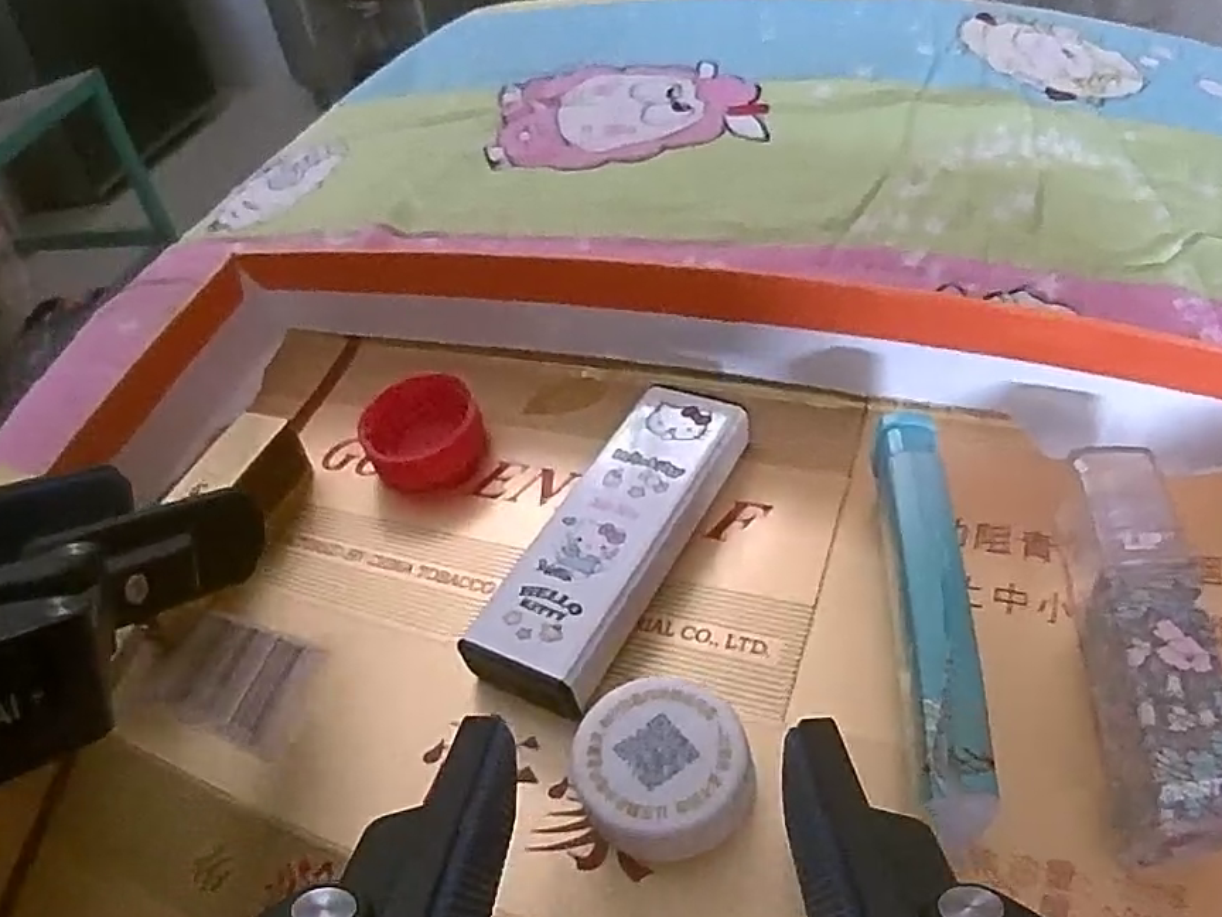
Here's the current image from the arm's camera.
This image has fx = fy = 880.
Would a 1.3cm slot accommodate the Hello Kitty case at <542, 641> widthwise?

no

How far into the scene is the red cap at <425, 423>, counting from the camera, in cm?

approx. 21.3cm

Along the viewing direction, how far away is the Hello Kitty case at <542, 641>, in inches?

approx. 6.1in

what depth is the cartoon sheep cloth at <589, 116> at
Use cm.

approx. 33.5cm

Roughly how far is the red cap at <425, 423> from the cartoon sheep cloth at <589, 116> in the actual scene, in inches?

approx. 7.4in

